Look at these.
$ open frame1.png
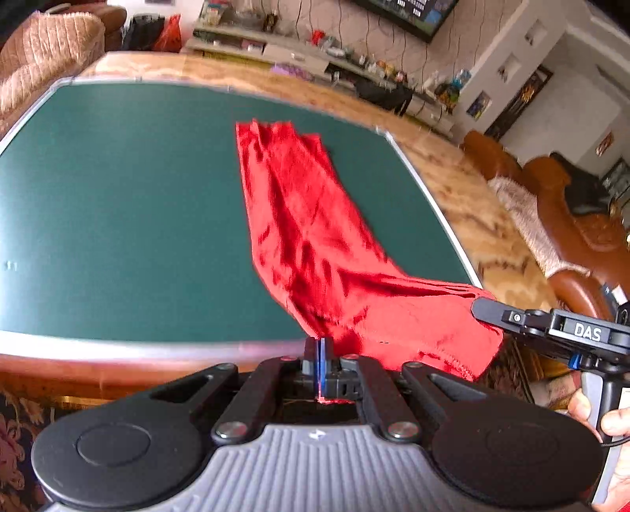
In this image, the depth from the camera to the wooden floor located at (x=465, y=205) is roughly 0.766 m.
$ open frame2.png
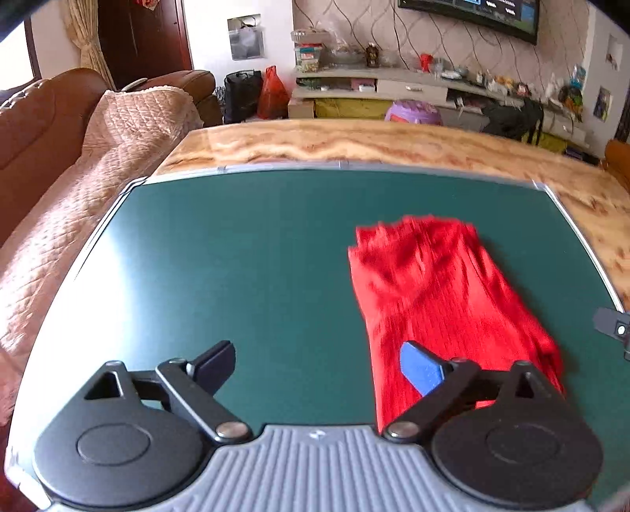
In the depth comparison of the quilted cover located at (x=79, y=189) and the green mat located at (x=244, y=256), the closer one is the green mat.
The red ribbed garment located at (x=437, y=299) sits 0.280 m from the camera.
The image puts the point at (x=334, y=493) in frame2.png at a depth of 0.041 m.
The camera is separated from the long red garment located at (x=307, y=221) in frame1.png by 0.389 m.
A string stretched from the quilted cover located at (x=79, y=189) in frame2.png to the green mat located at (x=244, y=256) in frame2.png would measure 0.871 m.
